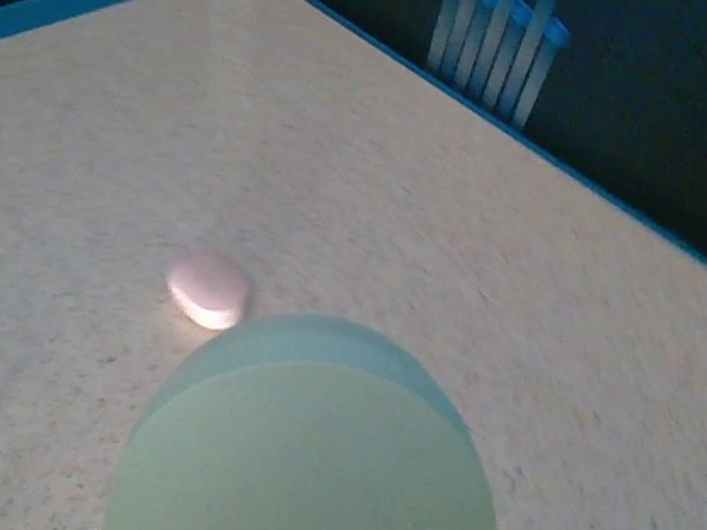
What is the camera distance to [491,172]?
586 mm

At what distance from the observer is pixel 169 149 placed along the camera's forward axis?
55.1 centimetres

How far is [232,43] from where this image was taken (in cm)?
67.4

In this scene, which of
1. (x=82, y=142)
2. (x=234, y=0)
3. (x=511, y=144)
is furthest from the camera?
(x=234, y=0)

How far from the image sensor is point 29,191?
0.49 metres

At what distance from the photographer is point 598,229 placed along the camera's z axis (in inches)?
21.79

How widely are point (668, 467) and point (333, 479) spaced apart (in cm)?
40.6

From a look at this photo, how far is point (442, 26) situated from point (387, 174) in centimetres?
19.7

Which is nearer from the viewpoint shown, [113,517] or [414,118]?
[113,517]

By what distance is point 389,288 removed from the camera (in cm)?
47.8

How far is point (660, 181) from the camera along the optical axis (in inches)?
22.63

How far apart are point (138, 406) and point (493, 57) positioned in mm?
455

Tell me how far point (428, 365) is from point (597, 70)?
30.2 centimetres

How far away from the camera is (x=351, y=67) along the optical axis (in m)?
0.67

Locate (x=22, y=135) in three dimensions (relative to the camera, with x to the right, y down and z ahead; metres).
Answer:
(-0.275, -0.109, 0.539)

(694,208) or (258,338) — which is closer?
(258,338)

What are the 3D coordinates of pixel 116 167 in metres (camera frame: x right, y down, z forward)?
(-0.190, -0.078, 0.526)
